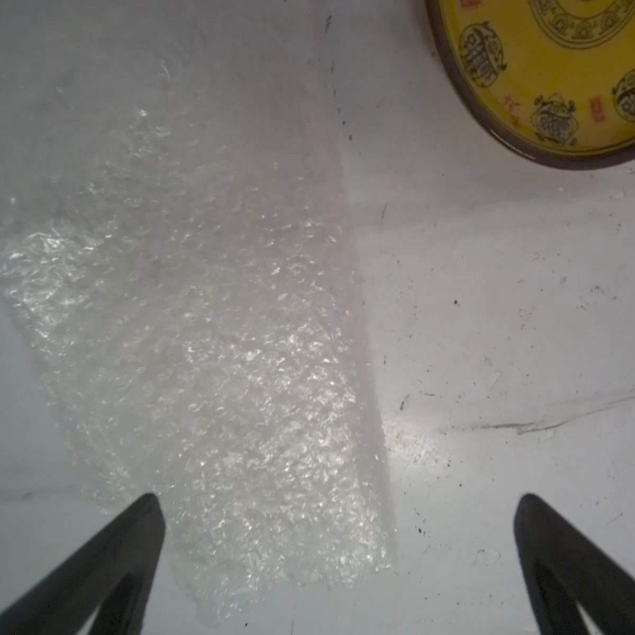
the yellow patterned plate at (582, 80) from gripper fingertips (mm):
181
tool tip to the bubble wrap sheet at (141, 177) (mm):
149
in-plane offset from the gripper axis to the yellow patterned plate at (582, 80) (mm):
99 to the right; 102 up
